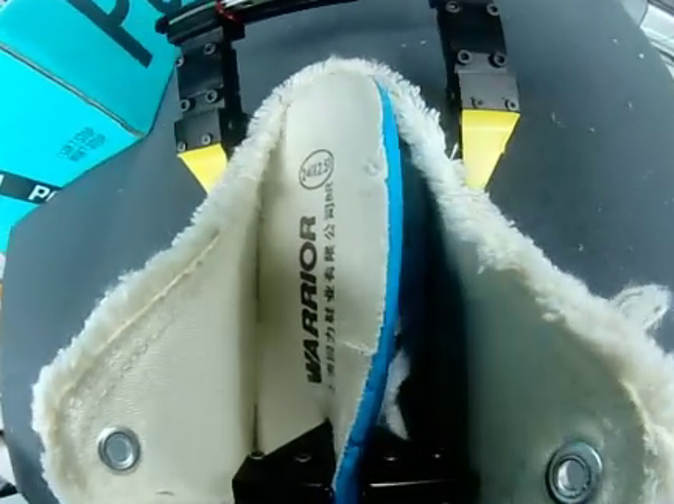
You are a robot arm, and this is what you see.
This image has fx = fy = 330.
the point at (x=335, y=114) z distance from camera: 3.8 inches.
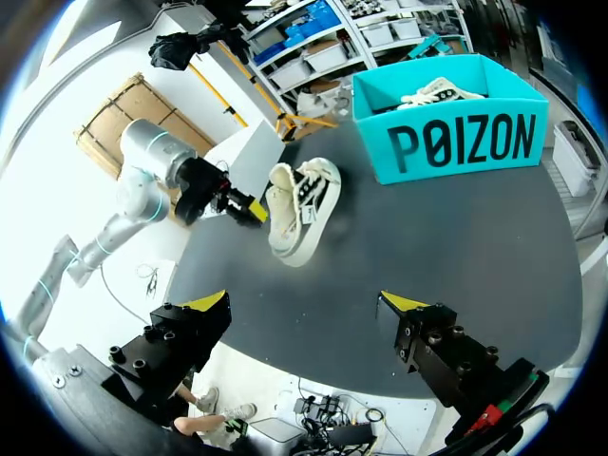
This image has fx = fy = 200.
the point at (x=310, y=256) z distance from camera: 15.1 inches.
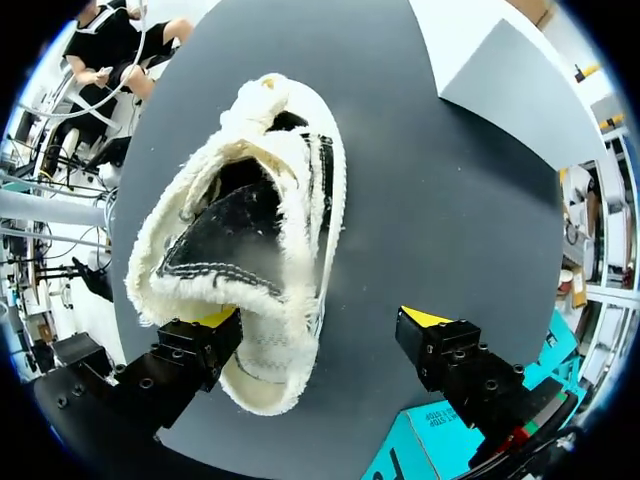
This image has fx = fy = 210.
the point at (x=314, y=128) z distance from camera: 4.8 inches.
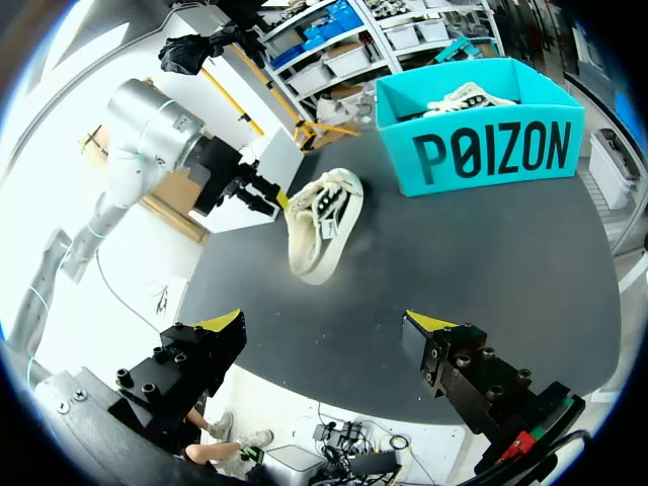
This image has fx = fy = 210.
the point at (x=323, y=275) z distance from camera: 15.1 inches.
